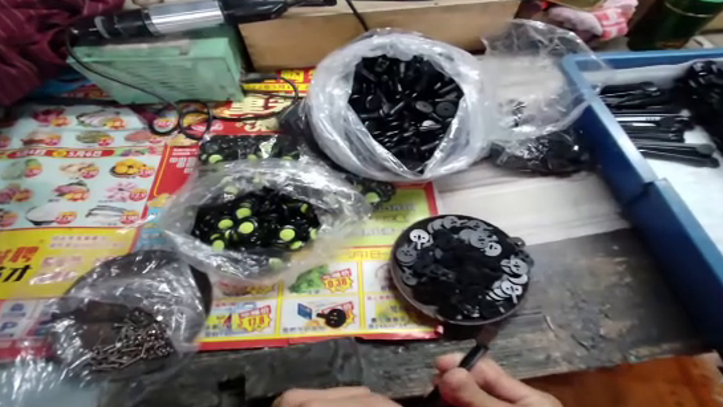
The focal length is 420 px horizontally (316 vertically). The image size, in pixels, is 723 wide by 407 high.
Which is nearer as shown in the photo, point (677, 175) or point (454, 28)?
point (677, 175)

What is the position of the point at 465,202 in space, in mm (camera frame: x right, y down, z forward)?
(106, -3, 429)

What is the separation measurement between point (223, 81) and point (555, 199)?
0.402 metres

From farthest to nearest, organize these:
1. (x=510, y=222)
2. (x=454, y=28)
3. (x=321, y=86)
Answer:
(x=454, y=28) > (x=510, y=222) > (x=321, y=86)

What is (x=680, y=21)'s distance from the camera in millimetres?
481

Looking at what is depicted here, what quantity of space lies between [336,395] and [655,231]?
0.317 metres

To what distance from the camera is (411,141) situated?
391mm

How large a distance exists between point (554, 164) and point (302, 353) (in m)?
0.327

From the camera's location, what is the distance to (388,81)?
0.397 m

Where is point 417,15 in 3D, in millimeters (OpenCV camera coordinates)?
(68, -302, 457)

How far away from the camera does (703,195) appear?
426 mm

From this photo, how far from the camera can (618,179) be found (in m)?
0.407

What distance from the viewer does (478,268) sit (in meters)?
0.370

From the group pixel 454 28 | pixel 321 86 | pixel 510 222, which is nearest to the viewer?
pixel 321 86

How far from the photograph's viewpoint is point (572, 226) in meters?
0.406

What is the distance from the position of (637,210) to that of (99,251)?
1.652ft

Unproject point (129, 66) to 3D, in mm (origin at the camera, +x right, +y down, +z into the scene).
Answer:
(-244, -191, 416)

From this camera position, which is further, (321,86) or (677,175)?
(677,175)

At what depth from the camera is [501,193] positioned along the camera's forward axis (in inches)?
17.18

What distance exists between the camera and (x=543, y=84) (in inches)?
15.24

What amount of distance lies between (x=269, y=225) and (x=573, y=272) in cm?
28.1

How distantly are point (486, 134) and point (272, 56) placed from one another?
0.293m
